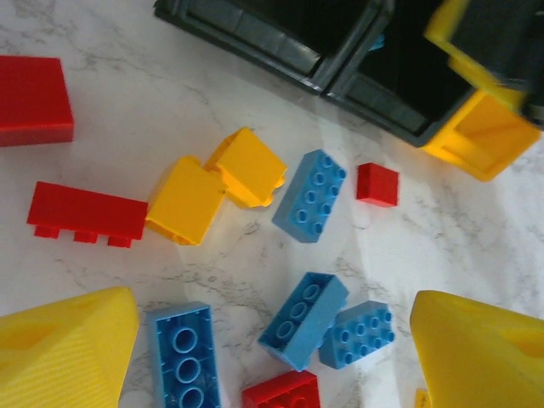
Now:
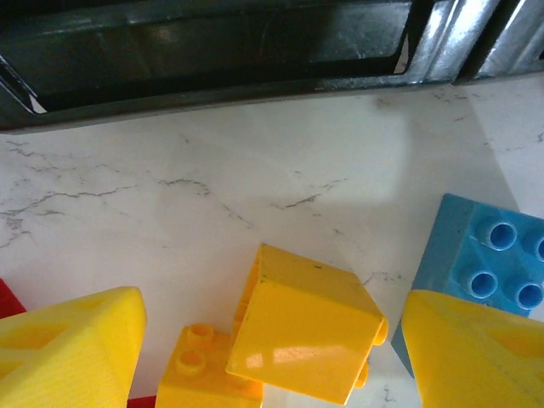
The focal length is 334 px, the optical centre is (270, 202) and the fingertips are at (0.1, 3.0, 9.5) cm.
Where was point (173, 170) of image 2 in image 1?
[194, 84]
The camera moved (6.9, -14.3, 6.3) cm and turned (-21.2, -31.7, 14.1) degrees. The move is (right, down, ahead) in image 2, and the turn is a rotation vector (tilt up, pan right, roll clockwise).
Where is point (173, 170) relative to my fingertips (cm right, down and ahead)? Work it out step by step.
Same point in image 1: (194, 84)
Lens distortion: small
With the camera's turn undone = (194, 84) rotated by (21.2, 31.7, -14.1) degrees = (336, -83)
Disparity in y = -83 - 170 = -253 px
Pixels from centre = -83 - 202 = -285 px
Depth = (focal length * move down - pixels from centre * move ahead) / disparity = (334 * (-14.3) - (-285) * 6.3) / (-253) = (-4776.2 - (-1795.5)) / (-253) = -2980.7 / (-253) = 11.8 cm
Right of the camera = (x - centre x) * depth / focal length = (173 - 270) * 11.8 / 334 = -3.4 cm
Down from the camera = (y - centre y) * depth / focal length = (170 - 202) * 11.8 / 334 = -1.1 cm
From the fingertips = (right, down, depth) - fingertips = (-3.4, -1.1, 11.8) - (0.1, 3.0, 9.5) = (-3.5, -4.1, 2.3) cm
Between the fingers? no
